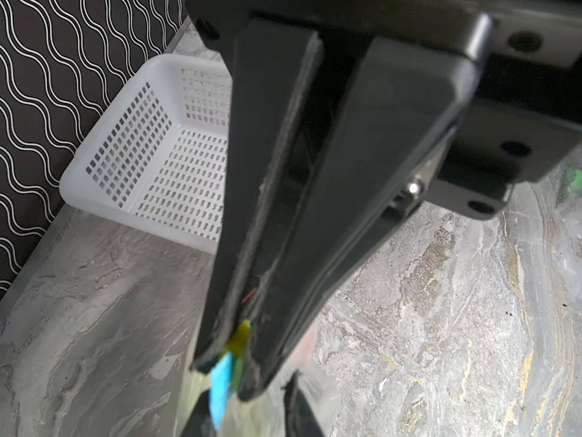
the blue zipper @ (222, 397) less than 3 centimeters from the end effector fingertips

yes

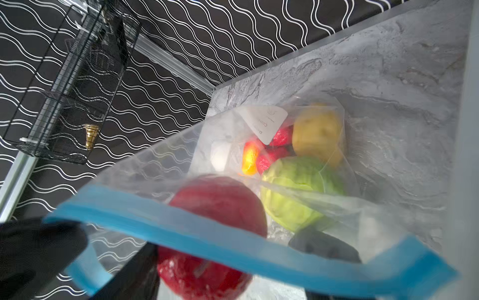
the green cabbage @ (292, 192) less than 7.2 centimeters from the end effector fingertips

no

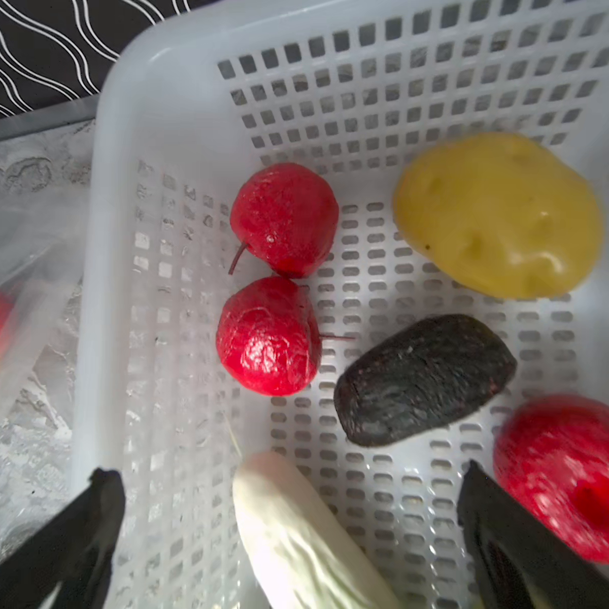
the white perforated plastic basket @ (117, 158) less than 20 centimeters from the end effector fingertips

yes

